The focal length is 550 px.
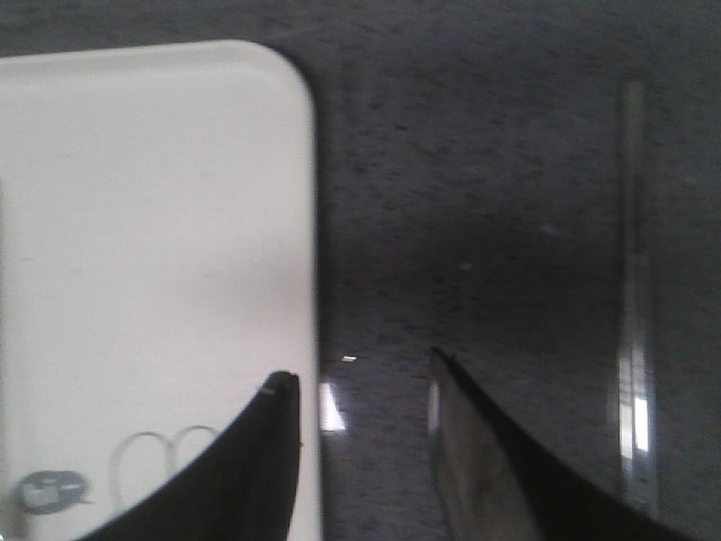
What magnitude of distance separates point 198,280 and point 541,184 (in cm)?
15.0

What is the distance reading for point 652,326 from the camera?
9.20 inches

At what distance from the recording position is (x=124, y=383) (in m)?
0.233

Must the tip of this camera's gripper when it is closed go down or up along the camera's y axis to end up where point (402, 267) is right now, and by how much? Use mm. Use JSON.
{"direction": "up", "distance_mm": 28}

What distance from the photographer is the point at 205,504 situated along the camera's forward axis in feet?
0.227

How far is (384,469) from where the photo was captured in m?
0.233

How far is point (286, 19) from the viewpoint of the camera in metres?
0.236

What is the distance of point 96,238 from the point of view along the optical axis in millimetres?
234

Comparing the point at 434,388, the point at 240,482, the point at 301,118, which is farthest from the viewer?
the point at 301,118

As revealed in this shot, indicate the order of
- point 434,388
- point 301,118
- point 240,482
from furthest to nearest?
1. point 301,118
2. point 434,388
3. point 240,482

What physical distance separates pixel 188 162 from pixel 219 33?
5.6cm

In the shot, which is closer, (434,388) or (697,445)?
(434,388)

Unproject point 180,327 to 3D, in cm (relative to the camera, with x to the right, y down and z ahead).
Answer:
(-7.4, 2.9, 23.3)

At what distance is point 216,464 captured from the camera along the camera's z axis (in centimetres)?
7.9

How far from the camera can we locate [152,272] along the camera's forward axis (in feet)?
0.766

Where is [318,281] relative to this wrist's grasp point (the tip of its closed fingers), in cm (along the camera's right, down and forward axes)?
(-1.9, -2.2, 11.7)

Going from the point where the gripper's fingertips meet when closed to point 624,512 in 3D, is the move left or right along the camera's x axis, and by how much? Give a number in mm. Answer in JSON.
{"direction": "right", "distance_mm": 28}

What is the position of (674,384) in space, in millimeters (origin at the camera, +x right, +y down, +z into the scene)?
(132, 53, 233)

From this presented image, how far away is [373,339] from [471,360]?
42 mm

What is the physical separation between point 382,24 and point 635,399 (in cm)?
19.0

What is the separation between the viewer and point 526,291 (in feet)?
0.769

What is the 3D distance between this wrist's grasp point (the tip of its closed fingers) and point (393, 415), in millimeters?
122

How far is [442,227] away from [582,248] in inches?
2.35

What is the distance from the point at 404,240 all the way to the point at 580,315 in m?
0.080

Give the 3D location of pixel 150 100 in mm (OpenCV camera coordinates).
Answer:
(-86, -65, 233)

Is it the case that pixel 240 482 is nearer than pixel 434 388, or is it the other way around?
pixel 240 482
